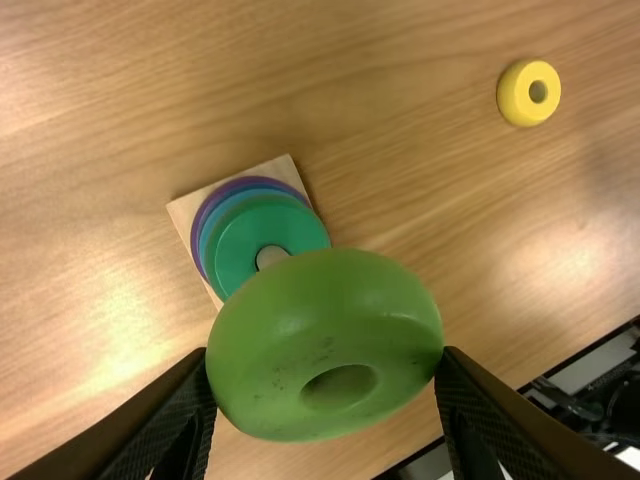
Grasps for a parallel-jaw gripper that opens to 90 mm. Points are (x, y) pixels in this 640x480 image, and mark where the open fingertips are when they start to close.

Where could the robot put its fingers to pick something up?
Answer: [[513, 50], [528, 139]]

